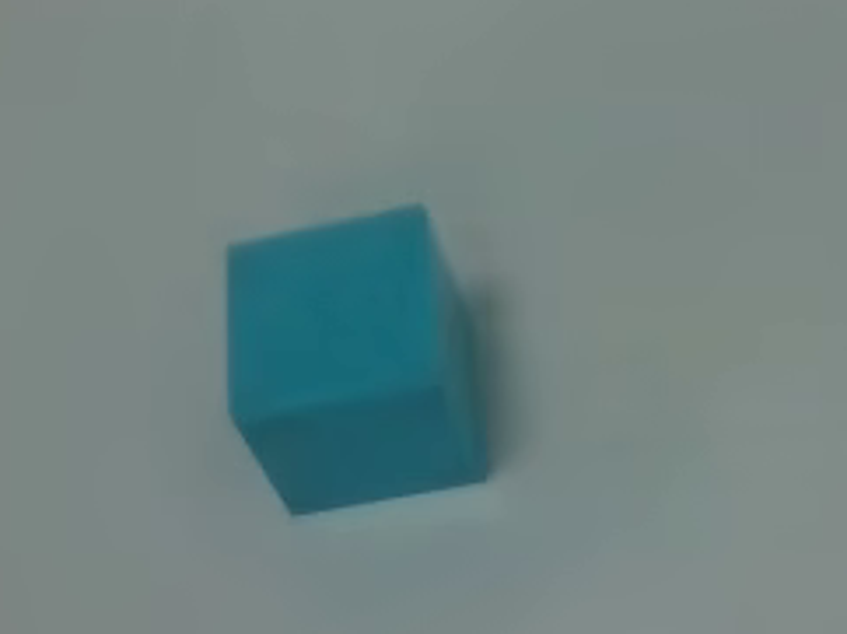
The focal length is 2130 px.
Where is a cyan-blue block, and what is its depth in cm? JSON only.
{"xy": [355, 404], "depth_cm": 36.4}
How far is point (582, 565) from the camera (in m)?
0.381
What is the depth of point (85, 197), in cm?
45.8
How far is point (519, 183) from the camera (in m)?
0.433
